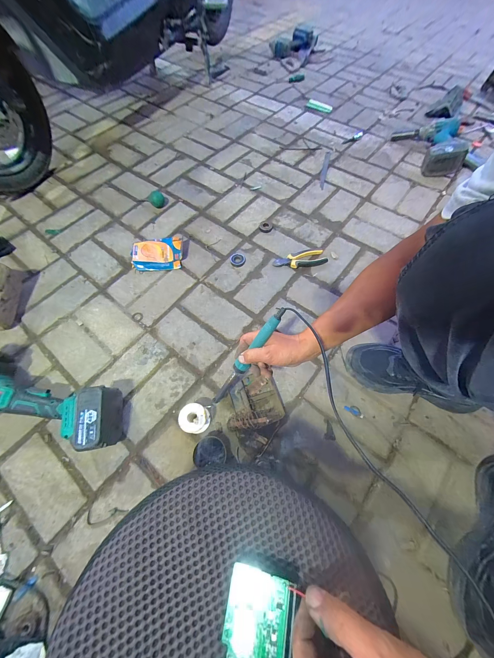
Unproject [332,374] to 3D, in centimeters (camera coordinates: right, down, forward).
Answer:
(19.8, 10.8, 52.5)

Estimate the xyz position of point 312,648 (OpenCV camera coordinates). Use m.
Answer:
(0.051, 0.249, 0.171)

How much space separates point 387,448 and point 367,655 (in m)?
0.356

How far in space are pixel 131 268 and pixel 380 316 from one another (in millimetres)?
653

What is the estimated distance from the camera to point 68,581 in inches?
14.78

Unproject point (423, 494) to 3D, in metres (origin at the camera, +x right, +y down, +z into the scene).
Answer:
(0.333, 0.314, 0.421)

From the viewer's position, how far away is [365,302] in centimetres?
36.3

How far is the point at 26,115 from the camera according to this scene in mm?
749

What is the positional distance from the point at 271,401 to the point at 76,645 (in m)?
0.379

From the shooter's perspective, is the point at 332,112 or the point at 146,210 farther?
the point at 332,112

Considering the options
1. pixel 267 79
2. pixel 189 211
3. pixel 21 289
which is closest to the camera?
pixel 21 289

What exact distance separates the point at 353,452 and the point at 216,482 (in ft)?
1.079

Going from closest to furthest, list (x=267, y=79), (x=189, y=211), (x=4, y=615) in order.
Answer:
(x=4, y=615) → (x=189, y=211) → (x=267, y=79)

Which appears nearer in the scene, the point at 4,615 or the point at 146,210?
the point at 4,615

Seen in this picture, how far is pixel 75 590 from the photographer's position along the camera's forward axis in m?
0.215

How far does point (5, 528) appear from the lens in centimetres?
40.6

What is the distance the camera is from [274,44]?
1.281m

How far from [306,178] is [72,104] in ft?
3.593

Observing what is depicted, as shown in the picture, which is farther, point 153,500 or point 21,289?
point 21,289

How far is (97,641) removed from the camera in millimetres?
195

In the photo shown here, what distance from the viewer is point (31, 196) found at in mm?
804

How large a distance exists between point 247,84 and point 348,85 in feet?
1.607

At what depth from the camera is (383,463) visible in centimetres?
43.9
